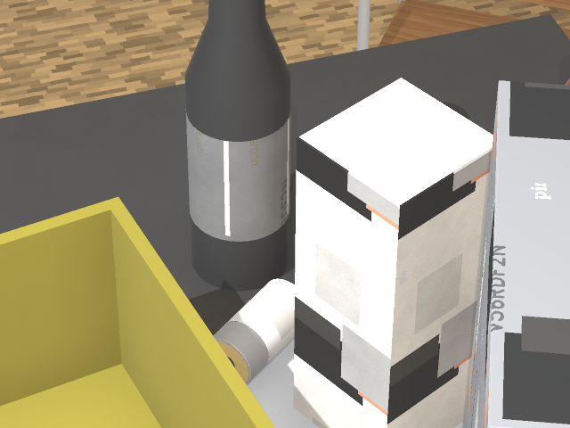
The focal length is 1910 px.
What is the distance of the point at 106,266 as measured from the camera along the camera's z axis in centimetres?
104.7

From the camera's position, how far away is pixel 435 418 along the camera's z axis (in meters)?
1.044

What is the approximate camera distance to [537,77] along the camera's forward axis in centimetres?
131.4

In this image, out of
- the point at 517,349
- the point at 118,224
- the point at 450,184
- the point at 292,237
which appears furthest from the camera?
the point at 292,237

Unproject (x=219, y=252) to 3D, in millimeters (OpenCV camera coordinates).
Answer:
(-39, 23, 1134)

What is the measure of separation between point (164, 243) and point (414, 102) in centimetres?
26.6

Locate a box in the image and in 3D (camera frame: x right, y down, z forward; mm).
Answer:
(388, 262), at (51, 24, 937)

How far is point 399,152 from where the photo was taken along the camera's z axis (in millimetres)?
939

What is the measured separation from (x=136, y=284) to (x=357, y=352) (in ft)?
0.407

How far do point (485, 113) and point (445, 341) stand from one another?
0.310 meters

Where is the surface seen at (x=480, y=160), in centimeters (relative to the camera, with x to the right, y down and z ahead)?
(9.6, -2.6, 94.0)

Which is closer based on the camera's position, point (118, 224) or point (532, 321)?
point (532, 321)

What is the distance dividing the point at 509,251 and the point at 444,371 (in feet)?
0.844

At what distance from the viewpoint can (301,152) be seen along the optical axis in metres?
0.952

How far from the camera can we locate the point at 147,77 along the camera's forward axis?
2.779 m

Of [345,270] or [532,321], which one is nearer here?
[532,321]

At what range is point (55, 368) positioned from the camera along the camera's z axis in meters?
1.077

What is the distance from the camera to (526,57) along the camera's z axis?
4.366ft
